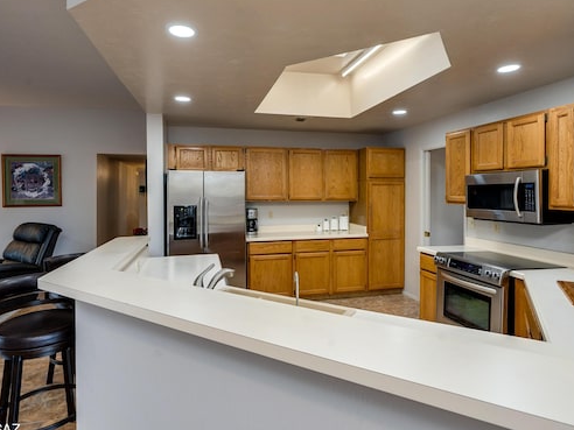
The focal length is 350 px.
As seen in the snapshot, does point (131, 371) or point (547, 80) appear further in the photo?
point (547, 80)

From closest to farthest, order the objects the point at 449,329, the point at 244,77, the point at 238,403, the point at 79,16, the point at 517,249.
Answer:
the point at 238,403 < the point at 449,329 < the point at 79,16 < the point at 244,77 < the point at 517,249

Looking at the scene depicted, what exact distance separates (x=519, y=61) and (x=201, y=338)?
8.81ft

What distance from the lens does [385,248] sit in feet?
16.1

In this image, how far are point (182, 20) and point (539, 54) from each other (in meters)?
2.26

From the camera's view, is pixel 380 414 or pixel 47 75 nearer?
pixel 380 414

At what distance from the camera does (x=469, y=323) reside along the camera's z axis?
285cm

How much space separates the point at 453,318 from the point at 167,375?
2.58 meters

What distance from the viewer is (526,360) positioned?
79 centimetres

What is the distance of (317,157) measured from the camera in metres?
4.96

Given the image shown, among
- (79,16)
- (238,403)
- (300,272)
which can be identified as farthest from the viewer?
(300,272)

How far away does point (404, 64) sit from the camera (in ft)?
10.1

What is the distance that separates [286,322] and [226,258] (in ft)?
10.8

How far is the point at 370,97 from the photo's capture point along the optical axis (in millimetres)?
3719

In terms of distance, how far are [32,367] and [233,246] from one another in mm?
2166

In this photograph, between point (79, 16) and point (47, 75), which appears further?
point (47, 75)

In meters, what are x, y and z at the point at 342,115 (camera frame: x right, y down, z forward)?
(0.68, -1.22, 4.22)

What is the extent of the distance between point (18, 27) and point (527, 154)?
408 centimetres

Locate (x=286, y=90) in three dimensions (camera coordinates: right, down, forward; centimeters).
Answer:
(0, -145, 400)

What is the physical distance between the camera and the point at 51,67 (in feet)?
11.4

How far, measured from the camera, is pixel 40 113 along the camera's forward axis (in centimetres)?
504

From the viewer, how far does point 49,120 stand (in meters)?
5.07

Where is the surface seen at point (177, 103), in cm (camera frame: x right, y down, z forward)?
(-109, -113, 350)
